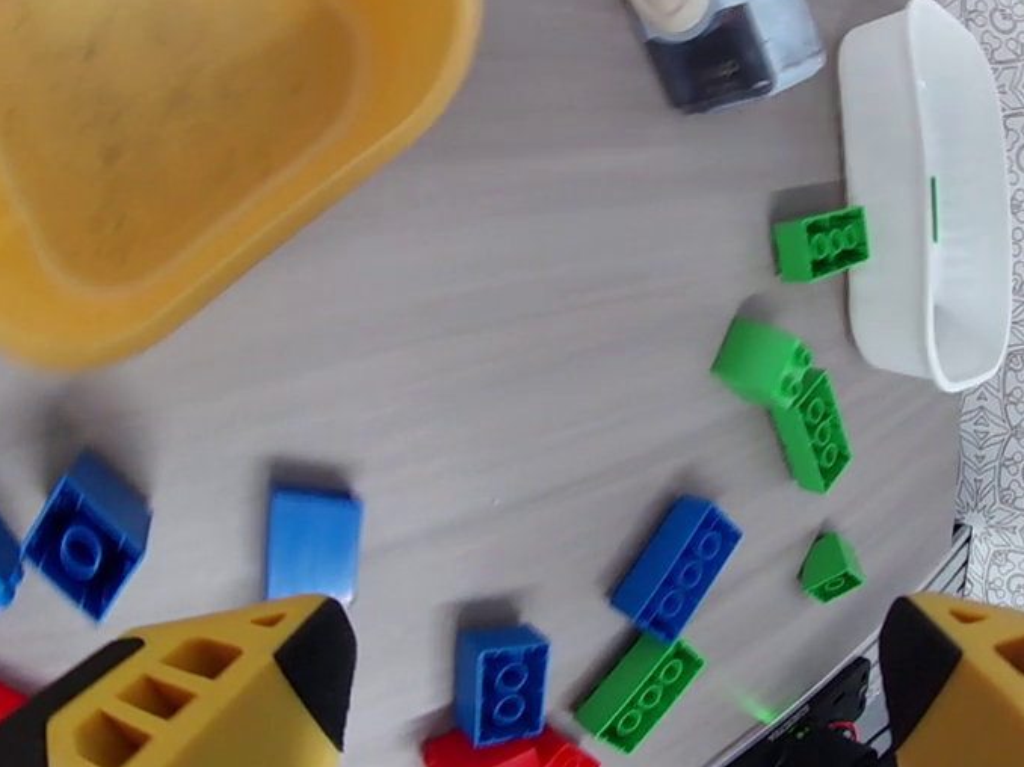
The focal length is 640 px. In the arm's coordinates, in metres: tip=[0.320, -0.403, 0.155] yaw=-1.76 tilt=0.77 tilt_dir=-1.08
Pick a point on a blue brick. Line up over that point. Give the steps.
Blue brick: pixel (311, 542)
Where the gripper would land: (351, 473)
Gap right in the image ≈ -0.020 m
Gap up in the image ≈ -0.018 m
Image right, in the arm's axes = (cos(yaw), sin(yaw)) = (cos(-1.76), sin(-1.76)) = (-0.188, -0.982)
Image up, in the arm's axes = (-sin(yaw), cos(yaw)) = (0.982, -0.188)
Move = gap right × image right + gap up × image up = -0.020 × (-0.188, -0.982) + (-0.018) × (0.982, -0.188) = (-0.014, 0.023) m
Target = tip + move = (0.320, -0.403) + (-0.014, 0.023) = (0.306, -0.380) m
Distance to move = √((-0.014)² + 0.023²) = 0.027 m
Lined up before moving (within 0.02 m)? 0.027 ≥ 0.02, so no
